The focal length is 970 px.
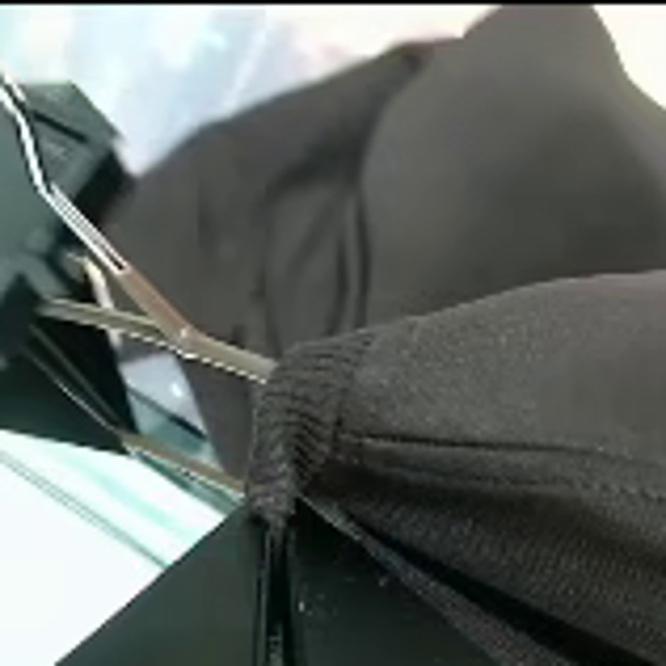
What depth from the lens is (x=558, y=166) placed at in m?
0.387

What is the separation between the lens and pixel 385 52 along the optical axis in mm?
470

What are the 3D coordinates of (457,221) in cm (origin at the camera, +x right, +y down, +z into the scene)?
(4.9, -4.4, 39.5)

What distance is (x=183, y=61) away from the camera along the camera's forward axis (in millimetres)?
517

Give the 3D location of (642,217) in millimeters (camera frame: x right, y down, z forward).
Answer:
(117, -43, 378)

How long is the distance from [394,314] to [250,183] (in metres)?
0.116

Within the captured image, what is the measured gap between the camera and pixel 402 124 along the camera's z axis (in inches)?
15.83

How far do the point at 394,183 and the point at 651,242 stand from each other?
102mm

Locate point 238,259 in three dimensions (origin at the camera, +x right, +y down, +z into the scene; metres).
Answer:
(-0.046, -0.036, 0.471)

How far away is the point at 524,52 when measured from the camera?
0.401 meters

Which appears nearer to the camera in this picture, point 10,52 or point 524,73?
point 524,73

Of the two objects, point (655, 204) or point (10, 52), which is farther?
point (10, 52)

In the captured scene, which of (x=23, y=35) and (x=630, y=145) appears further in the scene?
(x=23, y=35)

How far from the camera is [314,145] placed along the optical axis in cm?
46.1

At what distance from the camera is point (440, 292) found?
15.73 inches

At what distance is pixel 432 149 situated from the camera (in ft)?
1.306

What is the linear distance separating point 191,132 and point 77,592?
250 mm

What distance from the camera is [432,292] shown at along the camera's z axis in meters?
0.400

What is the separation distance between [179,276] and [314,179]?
0.088 meters

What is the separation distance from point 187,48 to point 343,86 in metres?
0.100

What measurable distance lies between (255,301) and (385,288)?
0.250ft
